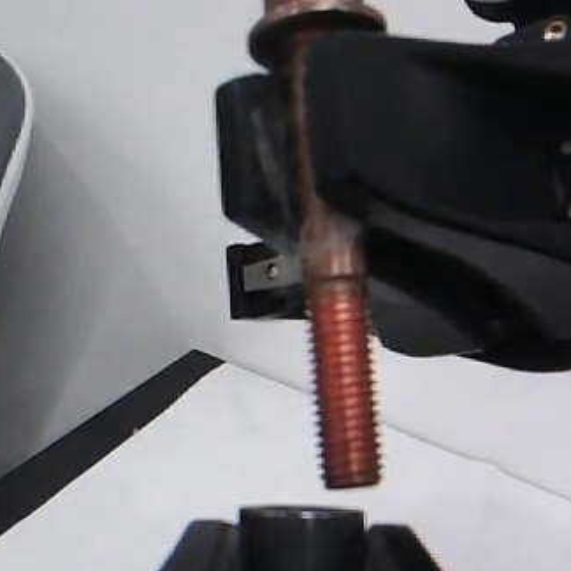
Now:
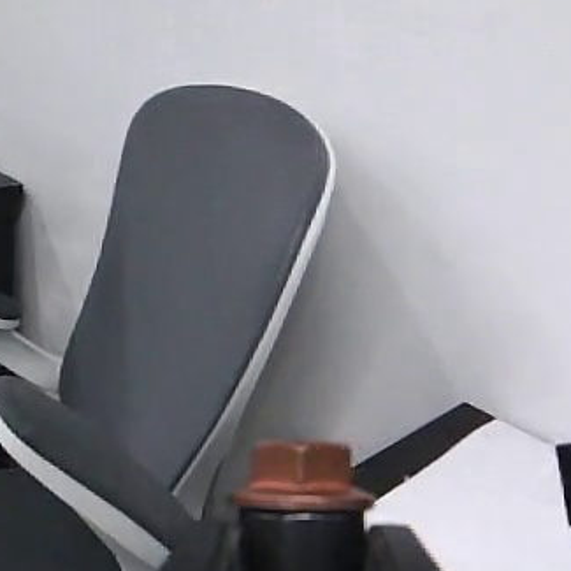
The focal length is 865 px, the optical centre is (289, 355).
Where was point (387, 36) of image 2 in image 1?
out of view
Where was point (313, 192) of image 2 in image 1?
[7, 133]
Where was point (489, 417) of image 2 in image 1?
[218, 361]
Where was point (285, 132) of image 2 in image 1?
out of view
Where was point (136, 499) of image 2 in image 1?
out of view
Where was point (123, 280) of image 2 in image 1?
out of view
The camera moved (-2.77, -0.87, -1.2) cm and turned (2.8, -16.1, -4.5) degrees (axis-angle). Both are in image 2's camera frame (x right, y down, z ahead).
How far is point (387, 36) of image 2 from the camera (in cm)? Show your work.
Same point in image 1: out of view, so can't triangulate
Estimated depth ≈ 77.5 cm
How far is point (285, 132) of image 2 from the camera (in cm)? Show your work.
Same point in image 1: out of view, so can't triangulate
Estimated depth ≈ 77.0 cm
